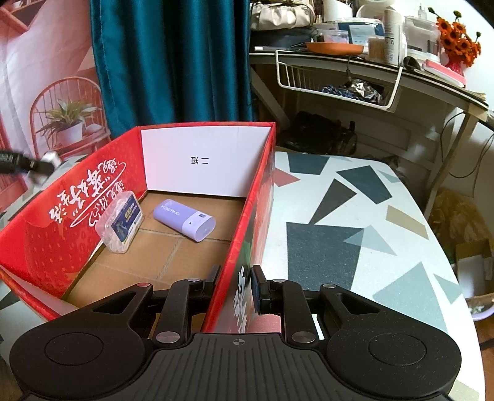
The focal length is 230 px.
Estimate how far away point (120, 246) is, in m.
0.269
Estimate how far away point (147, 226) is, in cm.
32.1
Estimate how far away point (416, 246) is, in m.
0.270
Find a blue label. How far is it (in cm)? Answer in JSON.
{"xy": [129, 212], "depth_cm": 28.3}
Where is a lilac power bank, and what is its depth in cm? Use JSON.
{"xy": [196, 224], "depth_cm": 28.6}
